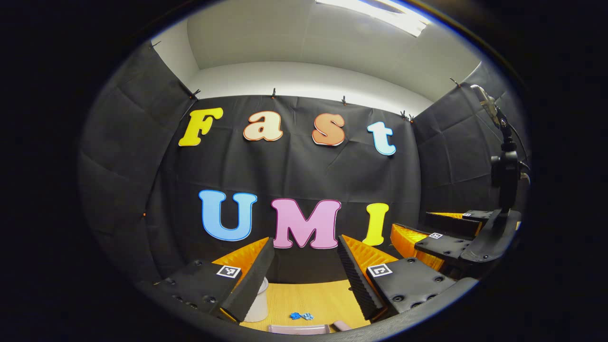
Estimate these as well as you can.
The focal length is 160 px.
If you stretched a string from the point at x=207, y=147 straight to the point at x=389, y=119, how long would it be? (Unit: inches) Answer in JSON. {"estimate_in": 42.6}
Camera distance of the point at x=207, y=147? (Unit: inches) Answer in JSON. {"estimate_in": 26.3}
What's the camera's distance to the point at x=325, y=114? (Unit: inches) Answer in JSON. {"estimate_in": 29.9}
